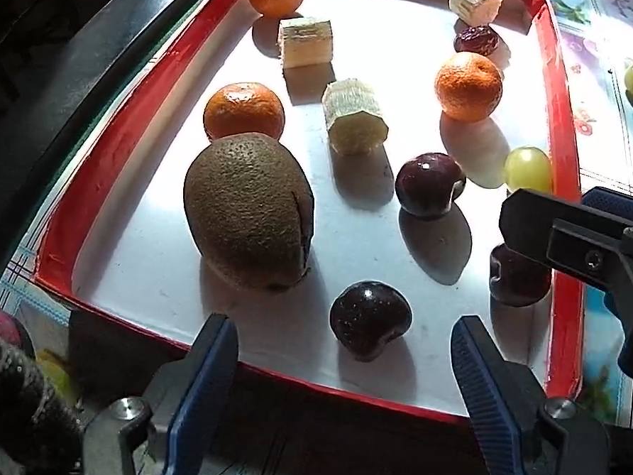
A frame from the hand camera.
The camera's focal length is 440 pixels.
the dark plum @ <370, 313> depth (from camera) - 142 mm.
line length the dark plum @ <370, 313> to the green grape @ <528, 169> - 100 mm.
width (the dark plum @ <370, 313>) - 26 mm.
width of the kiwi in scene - 45 mm.
